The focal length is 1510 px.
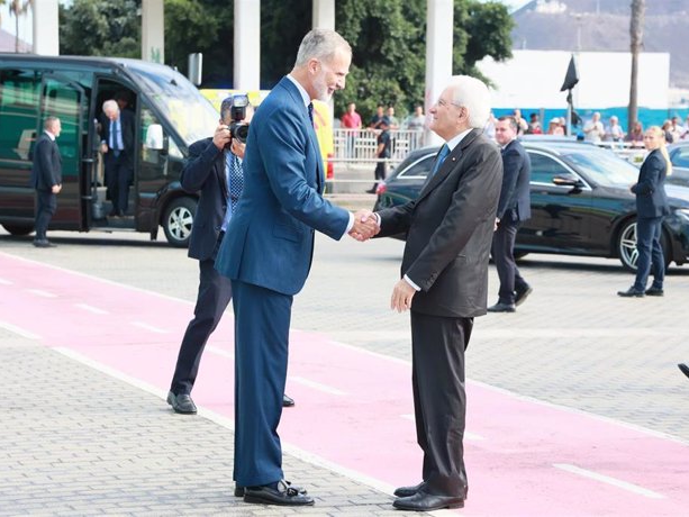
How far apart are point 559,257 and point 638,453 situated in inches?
536

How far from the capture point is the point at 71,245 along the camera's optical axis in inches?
864

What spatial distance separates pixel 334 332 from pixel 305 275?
5.96 m

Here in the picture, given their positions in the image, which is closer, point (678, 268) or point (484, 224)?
point (484, 224)

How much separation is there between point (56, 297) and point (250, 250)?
28.3ft

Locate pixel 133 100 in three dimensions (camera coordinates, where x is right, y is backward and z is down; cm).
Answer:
(-295, -2113, -221)

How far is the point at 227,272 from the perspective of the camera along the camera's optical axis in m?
6.73

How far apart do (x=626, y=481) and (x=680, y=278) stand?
1168 cm

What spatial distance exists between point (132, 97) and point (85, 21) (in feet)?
157

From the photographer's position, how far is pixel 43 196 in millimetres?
20561

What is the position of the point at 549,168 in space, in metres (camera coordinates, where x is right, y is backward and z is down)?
(2.58, -19.10, -1.14)

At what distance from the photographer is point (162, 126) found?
20.9m

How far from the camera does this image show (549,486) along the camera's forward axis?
716 centimetres

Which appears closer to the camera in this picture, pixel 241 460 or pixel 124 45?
pixel 241 460

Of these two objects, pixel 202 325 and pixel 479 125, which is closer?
pixel 479 125

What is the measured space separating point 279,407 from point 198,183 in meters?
2.40

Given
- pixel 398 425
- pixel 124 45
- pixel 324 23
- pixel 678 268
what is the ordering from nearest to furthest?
pixel 398 425, pixel 678 268, pixel 324 23, pixel 124 45

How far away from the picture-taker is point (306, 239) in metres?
6.78

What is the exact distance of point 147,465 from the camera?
7488 millimetres

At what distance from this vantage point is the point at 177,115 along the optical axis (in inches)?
836

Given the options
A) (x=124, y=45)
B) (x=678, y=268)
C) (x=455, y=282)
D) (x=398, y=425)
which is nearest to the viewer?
(x=455, y=282)

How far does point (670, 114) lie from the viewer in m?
64.8

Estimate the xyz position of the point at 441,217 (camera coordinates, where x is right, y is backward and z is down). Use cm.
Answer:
(43, -669, -18)
